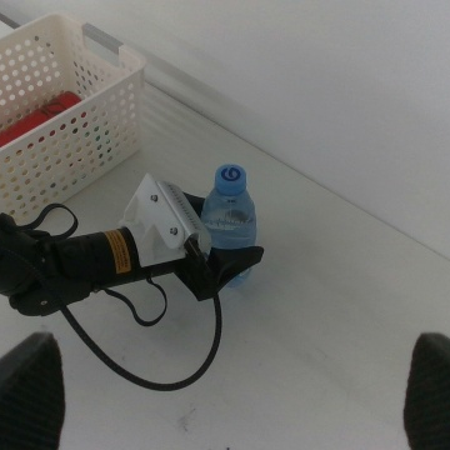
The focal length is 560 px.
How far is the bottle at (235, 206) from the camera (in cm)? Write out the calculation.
Actual size ≈ 5.2 cm
Edge pixels: (204, 206), (254, 206)
Size in the image = 254 - 204 = 50 px
Distance from the camera = focal length * actual size / size in the image = 560 * 5.2 / 50 = 58.2 cm
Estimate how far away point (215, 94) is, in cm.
81.7
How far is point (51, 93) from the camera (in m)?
0.840
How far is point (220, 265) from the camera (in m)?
0.557
